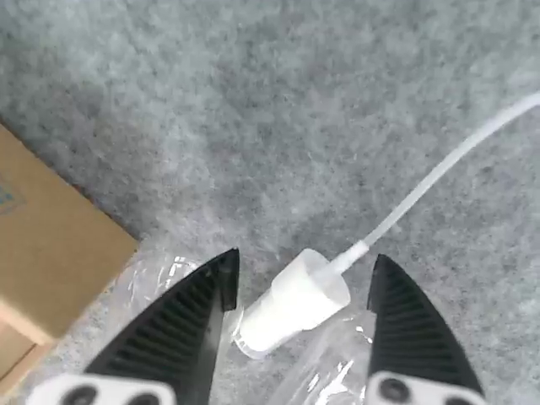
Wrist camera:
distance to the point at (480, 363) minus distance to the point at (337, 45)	0.04 metres.
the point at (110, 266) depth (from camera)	0.13 metres.
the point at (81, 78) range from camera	0.12 metres.
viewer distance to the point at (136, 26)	0.12 metres.
